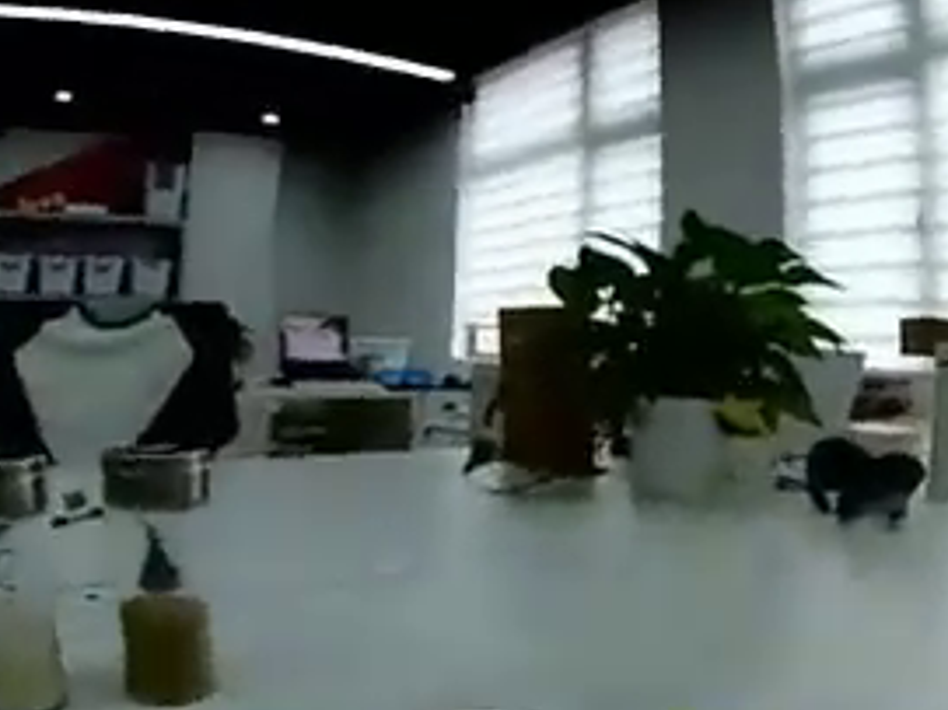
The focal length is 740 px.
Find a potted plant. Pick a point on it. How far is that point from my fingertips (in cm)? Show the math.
Where the fingertips would meet: at (482, 688), depth ≈ 12.4 cm
Potted plant: at (701, 327), depth ≈ 87.7 cm
Ahead = object depth - fingertip depth = 87.7 - 12.4 = 75.3 cm
Right of the fingertips ≈ 25.4 cm
Down from the fingertips ≈ -14.6 cm
Straight-line distance = √(ahead² + right² + down²) = √(75.3² + 25.4² + (-14.6)²) = 80.8 cm
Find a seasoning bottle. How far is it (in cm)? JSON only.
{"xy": [166, 624], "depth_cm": 31.1}
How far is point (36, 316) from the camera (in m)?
1.074
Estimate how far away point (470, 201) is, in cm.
441.4
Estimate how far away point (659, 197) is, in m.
3.071
